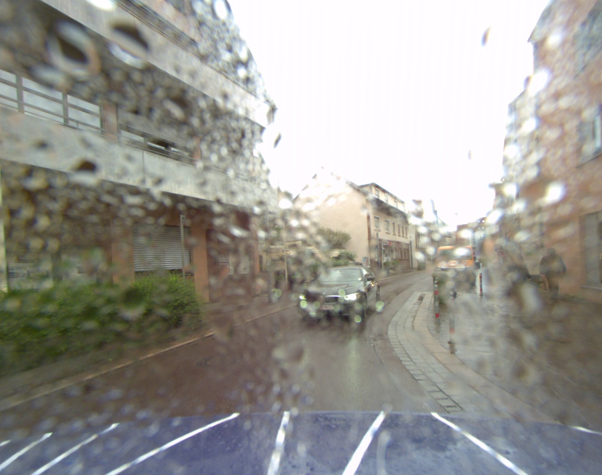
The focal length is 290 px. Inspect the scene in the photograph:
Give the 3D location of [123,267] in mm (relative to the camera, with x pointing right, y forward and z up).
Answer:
(-5368, 8291, -896)

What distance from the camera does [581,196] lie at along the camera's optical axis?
959 centimetres

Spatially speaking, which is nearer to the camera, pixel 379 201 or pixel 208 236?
pixel 208 236

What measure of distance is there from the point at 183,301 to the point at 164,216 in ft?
14.7

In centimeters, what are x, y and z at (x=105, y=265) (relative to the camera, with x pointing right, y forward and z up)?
(-565, 791, -80)

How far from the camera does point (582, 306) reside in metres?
9.01

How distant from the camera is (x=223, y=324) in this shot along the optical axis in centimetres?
778

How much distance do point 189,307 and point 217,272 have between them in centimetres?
491

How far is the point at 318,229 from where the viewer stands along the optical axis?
2989cm

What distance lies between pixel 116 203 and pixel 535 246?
19.3 meters

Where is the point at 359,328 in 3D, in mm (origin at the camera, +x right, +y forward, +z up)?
(1446, 7140, -2308)

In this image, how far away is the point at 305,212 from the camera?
3092 centimetres

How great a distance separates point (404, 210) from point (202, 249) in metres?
32.3

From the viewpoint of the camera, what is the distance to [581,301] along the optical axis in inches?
367

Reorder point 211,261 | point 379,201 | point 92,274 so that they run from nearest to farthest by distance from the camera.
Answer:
1. point 92,274
2. point 211,261
3. point 379,201

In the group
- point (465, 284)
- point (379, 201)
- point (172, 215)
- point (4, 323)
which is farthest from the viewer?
point (379, 201)

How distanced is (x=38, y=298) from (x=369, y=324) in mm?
6844

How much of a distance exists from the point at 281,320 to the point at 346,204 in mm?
21236

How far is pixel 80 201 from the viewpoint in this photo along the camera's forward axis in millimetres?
7602

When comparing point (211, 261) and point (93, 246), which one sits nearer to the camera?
point (93, 246)

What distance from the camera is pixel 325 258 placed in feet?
74.5

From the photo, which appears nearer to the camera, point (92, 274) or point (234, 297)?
point (92, 274)

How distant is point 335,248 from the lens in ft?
85.4
